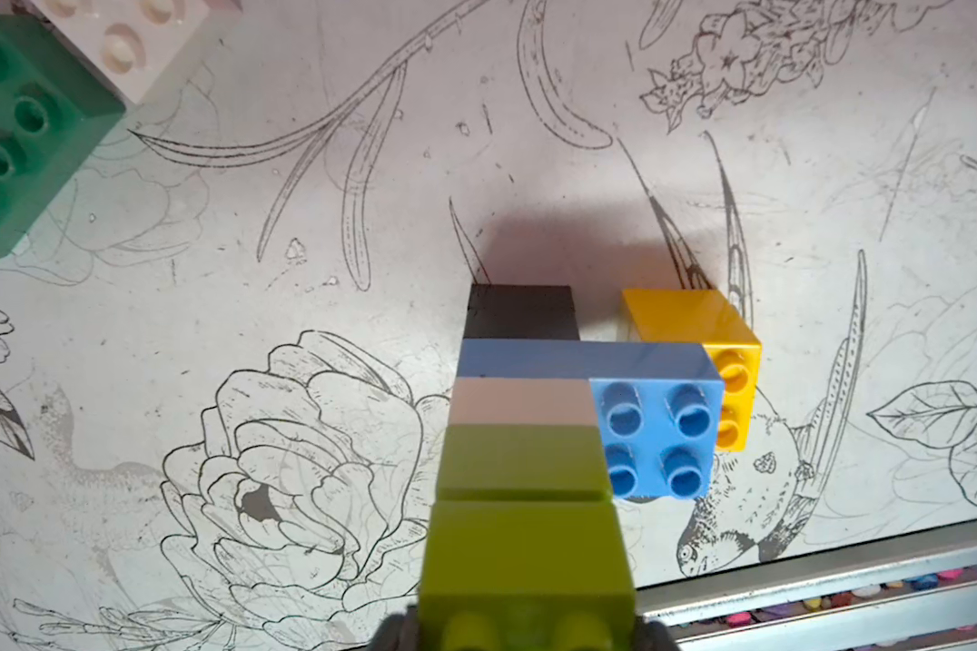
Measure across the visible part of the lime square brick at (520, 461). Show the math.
Physical size ≈ 3.0 cm
Opposite edges: (440, 459), (605, 464)
Size in pixels = √((605 − 440)² + (464 − 459)²) = 165 px
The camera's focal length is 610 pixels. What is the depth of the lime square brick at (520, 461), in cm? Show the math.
Distance from the camera = focal length × physical size ÷ size in pixels = 610 × 3.0 ÷ 165 = 11.1 cm
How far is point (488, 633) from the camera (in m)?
0.084
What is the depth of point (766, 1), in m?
0.168
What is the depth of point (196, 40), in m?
0.157
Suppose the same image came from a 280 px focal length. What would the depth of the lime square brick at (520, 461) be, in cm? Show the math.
Distance from the camera = focal length × physical size ÷ size in pixels = 280 × 3.0 ÷ 165 = 5.1 cm
